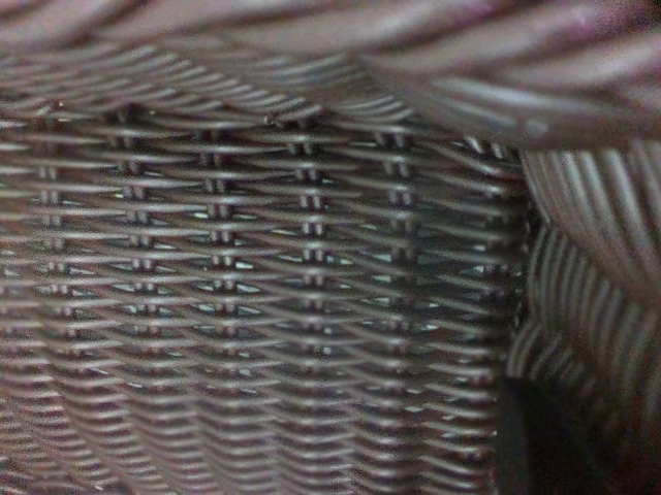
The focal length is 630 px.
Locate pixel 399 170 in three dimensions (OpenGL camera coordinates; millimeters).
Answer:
(18, 20, -150)

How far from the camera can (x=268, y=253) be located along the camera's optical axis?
16.5 cm

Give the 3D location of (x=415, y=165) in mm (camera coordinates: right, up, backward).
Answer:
(22, 21, -149)

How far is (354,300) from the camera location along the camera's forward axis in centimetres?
16.3

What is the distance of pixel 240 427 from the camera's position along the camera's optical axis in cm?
18.6

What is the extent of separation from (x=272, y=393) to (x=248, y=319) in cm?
2.4

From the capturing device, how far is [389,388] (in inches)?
6.67

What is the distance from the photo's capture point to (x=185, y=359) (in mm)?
183

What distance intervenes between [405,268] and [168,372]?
8.0 cm

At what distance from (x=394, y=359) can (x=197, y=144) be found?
0.246 ft

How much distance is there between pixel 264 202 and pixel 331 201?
0.017 m

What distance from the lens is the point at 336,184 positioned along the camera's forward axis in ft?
0.507

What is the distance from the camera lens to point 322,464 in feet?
0.607

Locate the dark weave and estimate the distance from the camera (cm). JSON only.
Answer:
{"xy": [258, 258], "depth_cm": 16.6}

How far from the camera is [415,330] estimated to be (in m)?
0.161
